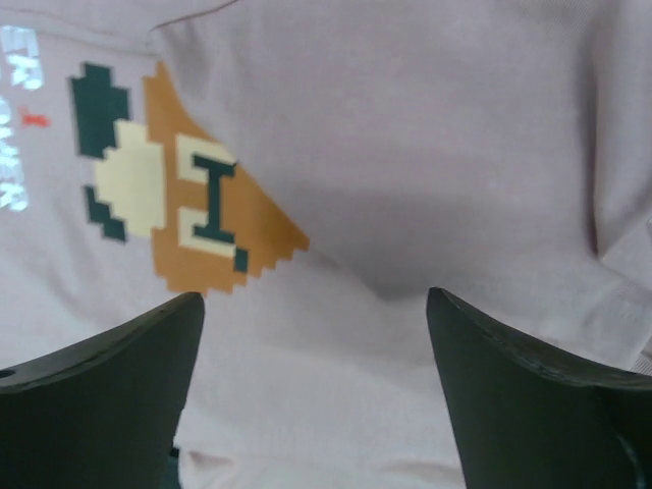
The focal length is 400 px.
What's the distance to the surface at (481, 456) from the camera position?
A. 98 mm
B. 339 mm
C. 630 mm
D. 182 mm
A
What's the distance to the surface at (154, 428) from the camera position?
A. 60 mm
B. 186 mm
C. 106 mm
C
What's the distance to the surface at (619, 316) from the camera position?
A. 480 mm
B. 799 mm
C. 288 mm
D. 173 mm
D
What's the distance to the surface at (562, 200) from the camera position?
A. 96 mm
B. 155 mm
B
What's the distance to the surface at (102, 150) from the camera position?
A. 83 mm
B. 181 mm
B
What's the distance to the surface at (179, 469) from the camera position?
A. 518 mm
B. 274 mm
B
